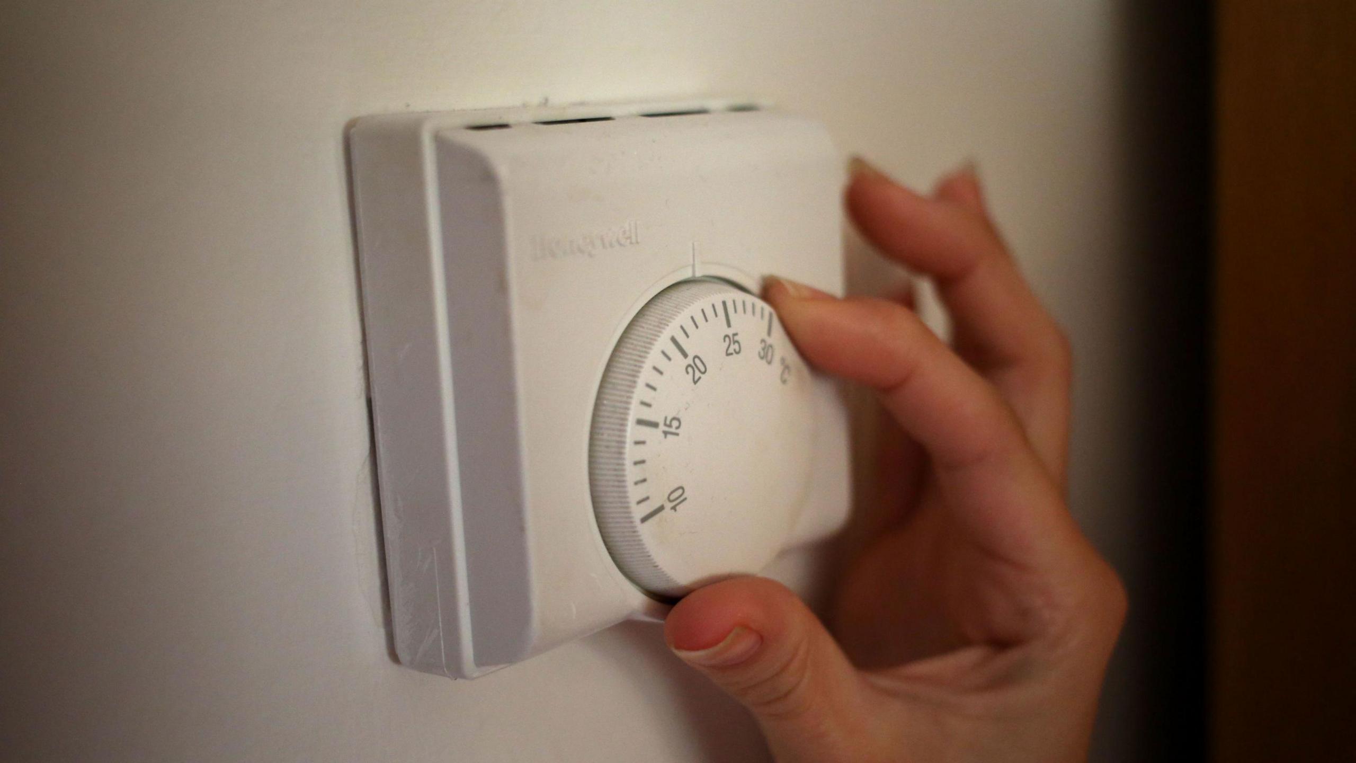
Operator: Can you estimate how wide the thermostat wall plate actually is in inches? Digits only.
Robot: 3.6
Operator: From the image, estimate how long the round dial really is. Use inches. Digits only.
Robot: 2.1
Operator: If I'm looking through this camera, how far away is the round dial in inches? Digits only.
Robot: 10.7
